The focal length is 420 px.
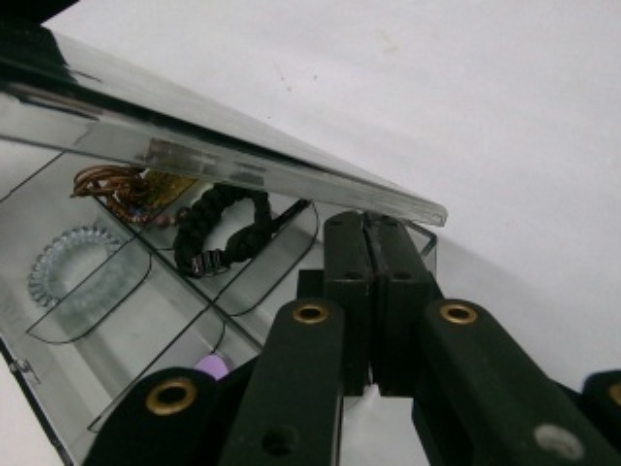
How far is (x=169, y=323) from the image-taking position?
0.193m

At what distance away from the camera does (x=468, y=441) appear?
6.0 centimetres

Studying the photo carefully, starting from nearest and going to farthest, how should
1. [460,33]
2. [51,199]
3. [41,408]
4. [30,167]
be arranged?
[41,408] < [51,199] < [460,33] < [30,167]

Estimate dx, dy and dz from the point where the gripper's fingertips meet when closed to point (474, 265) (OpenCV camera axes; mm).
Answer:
(55, 7, 61)

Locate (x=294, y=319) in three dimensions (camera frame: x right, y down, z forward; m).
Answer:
(-0.003, 0.015, 0.071)

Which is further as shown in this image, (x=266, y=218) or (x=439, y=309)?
(x=266, y=218)

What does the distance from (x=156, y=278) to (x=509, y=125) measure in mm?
193

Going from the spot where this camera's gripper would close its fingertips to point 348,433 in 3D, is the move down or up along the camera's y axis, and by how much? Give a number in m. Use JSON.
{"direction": "down", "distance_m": 0.065}

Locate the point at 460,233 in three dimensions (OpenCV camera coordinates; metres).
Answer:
(0.066, 0.000, 0.183)

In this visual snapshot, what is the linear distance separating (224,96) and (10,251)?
15.5 cm

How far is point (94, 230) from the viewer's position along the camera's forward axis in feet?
0.773

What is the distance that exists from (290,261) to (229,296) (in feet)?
0.109

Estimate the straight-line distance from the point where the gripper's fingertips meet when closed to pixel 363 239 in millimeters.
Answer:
16

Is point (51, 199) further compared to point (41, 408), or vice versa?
point (51, 199)

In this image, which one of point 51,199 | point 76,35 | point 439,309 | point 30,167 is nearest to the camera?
point 439,309

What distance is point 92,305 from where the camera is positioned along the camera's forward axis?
195 mm

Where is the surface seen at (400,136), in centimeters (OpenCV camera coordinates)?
(4.9, -5.2, 22.5)

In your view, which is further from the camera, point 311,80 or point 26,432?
point 311,80

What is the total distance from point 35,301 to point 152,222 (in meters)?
0.071

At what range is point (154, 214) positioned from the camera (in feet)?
0.707

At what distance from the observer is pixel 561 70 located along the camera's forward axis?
0.737ft

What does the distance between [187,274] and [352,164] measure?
0.330ft

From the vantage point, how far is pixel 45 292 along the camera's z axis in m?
0.220

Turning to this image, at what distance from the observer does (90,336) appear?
199 mm

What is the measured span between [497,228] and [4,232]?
9.12 inches

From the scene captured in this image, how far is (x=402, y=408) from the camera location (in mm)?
149

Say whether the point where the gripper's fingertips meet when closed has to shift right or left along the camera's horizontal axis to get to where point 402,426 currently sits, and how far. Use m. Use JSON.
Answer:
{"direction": "right", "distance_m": 0.019}
